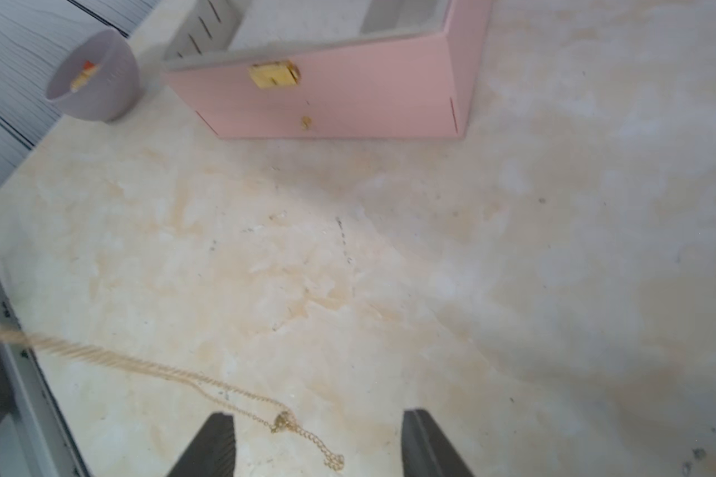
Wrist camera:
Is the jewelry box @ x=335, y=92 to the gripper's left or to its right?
Right.
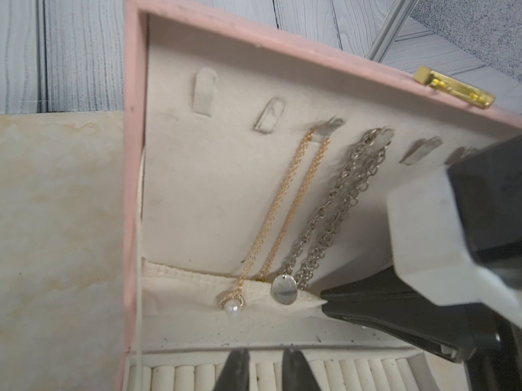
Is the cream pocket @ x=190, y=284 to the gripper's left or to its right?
Left.
